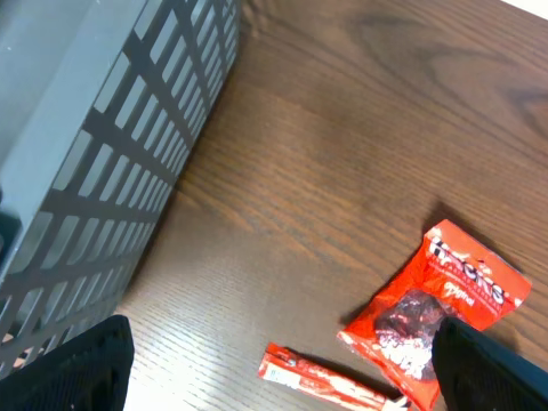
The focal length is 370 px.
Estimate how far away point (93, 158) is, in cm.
16.3
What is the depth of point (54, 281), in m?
0.18
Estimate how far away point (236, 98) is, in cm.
39.5
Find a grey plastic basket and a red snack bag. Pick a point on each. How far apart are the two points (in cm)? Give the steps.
Grey plastic basket: at (73, 142), depth ~ 11.9 cm
Red snack bag: at (456, 281), depth ~ 34.7 cm
Difference across the image ~ 25.0 cm
Depth difference = 34.7 - 11.9 = 22.8 cm
Straight-line distance = sqrt(difference across the image**2 + depth difference**2) = sqrt(25.0**2 + 22.8**2) = 33.8 cm
